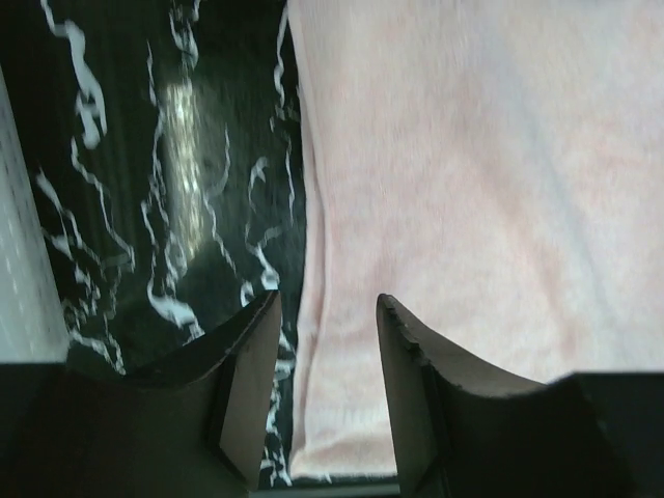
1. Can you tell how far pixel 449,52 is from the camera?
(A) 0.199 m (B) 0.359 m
A
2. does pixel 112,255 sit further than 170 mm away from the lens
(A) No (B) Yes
B
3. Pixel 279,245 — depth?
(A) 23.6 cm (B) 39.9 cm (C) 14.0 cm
A
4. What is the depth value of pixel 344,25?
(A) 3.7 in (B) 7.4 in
B
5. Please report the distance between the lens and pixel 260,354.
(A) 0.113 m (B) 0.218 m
A
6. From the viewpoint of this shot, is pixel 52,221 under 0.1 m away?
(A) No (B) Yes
A
